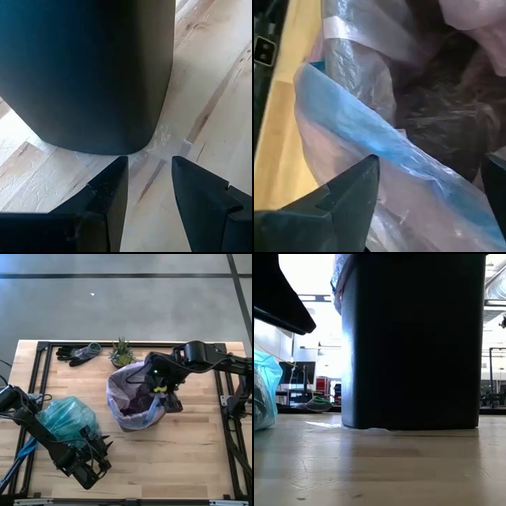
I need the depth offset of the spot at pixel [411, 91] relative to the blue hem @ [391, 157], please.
Roughly 136 mm.

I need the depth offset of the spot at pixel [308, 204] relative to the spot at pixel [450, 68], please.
Roughly -169 mm.

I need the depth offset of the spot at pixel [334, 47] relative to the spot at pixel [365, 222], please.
Roughly 42 mm.

